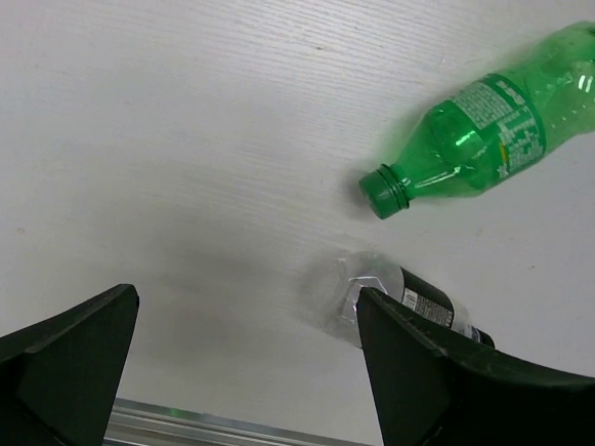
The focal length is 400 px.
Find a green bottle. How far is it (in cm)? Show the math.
Location: (511, 117)
Edge pixels: (466, 88), (518, 173)
Size in the image = √((518 - 466)² + (173 - 88)²) = 100 px
Real size ≈ 5.6 cm
Distance = focal length × real size / size in the image = 400 × 5.6 / 100 = 22.4 cm
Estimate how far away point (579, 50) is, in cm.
21.4
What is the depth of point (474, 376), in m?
0.068
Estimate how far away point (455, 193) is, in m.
0.240
